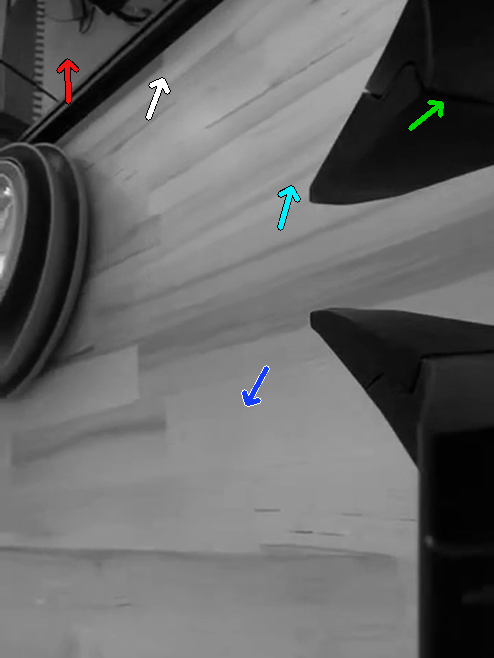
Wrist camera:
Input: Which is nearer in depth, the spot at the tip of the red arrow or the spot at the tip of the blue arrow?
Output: spot at the tip of the blue arrow
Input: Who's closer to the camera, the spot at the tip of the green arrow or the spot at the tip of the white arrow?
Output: spot at the tip of the green arrow
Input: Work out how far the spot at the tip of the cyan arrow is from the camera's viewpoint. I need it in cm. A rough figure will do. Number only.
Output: 26
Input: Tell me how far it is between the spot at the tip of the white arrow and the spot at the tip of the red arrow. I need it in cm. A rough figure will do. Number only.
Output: 244
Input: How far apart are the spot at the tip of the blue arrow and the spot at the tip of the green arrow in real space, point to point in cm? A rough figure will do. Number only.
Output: 21
